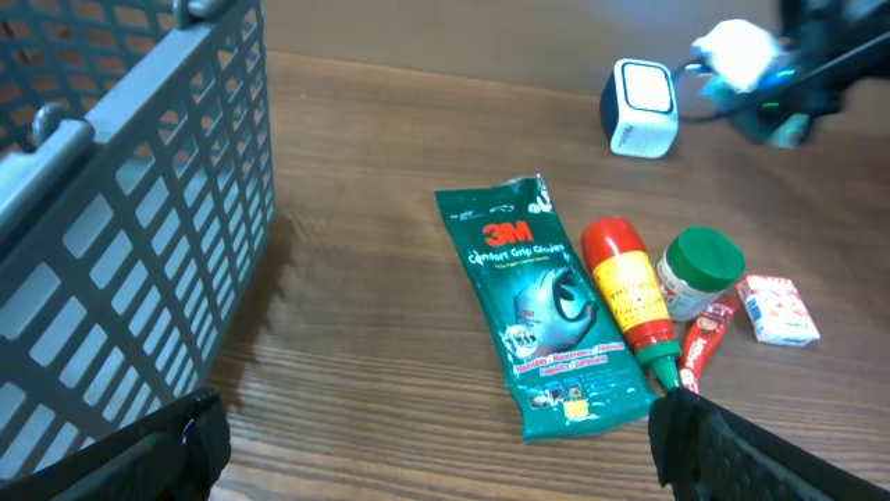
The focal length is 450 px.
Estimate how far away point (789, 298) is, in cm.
48.3
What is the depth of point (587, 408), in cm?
38.1
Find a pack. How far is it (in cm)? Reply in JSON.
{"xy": [573, 373], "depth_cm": 39.9}
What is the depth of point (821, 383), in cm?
45.4
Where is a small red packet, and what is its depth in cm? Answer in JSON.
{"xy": [709, 326], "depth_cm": 46.2}
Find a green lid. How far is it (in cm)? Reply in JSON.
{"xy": [705, 258], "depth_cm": 42.6}
